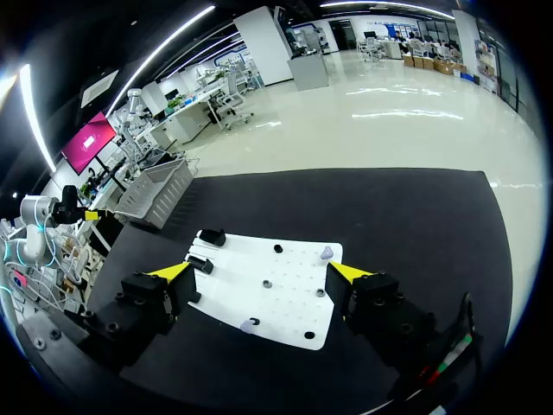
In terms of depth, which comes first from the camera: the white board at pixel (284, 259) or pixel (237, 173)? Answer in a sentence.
Looking at the white board at pixel (284, 259) and pixel (237, 173), the camera sits closer to the white board at pixel (284, 259).
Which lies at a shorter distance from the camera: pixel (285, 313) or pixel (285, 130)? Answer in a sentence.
Of pixel (285, 313) and pixel (285, 130), the one in front from the camera's view is pixel (285, 313).
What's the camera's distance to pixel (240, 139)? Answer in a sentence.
Pixel (240, 139) has a depth from the camera of 2.58 m.
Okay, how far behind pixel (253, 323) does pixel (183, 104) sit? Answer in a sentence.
Pixel (183, 104) is more remote from the camera than pixel (253, 323) by 3.26 m.
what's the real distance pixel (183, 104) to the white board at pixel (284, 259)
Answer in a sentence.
The actual distance between pixel (183, 104) and the white board at pixel (284, 259) is close to 4.41 m.
